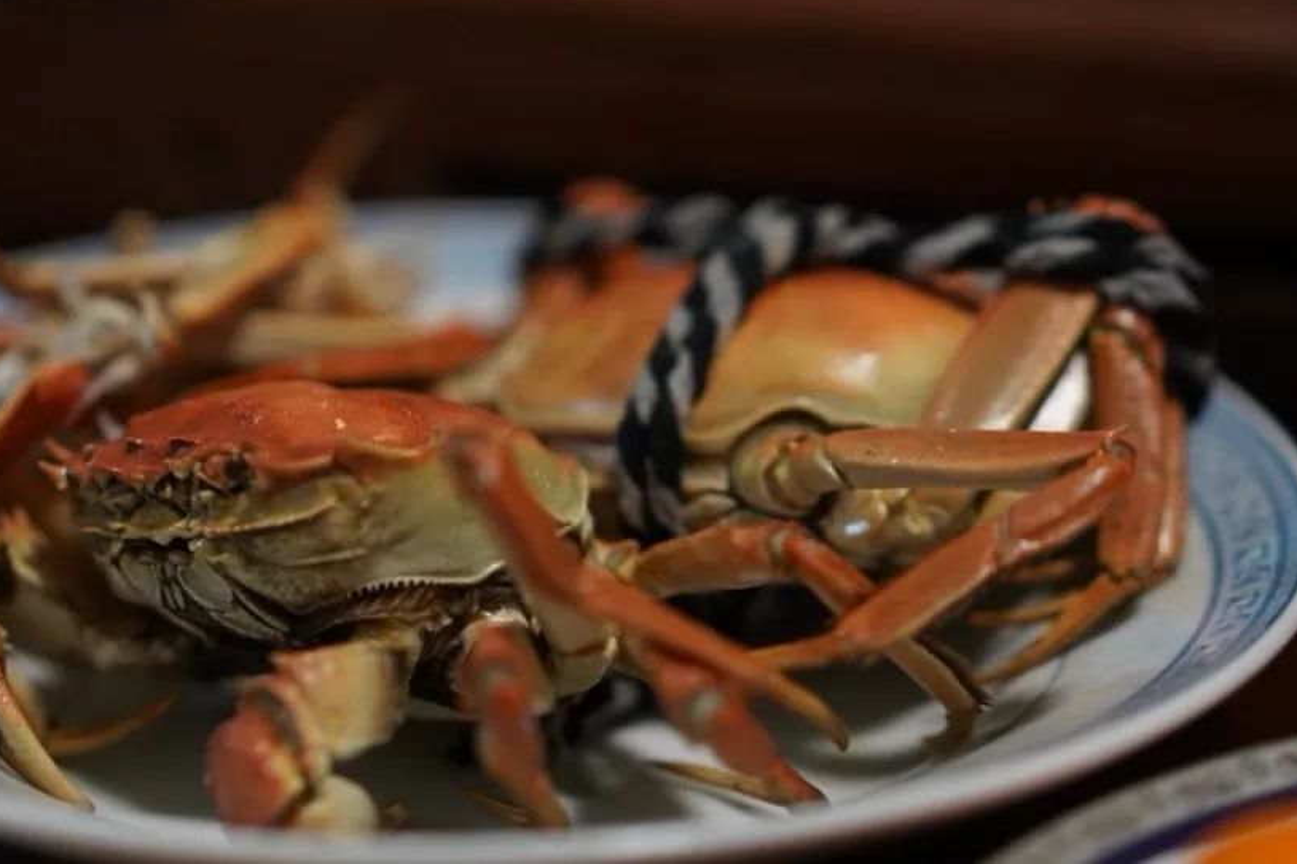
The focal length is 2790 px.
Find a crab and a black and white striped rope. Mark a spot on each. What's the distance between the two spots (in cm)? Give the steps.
Crab: pixel (395, 589), depth ≈ 35.7 cm
Black and white striped rope: pixel (867, 246), depth ≈ 41.4 cm
Offset across the image ≈ 8.3 cm
Depth offset = 41.4 - 35.7 = 5.7 cm
Distance = √(offset across the image² + depth offset²) = √(8.3² + 5.7²) = 10.1 cm
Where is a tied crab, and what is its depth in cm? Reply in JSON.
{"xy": [878, 431], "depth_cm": 36.7}
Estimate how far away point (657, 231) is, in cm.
45.6
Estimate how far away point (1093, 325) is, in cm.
39.4
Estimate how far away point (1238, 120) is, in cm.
51.7
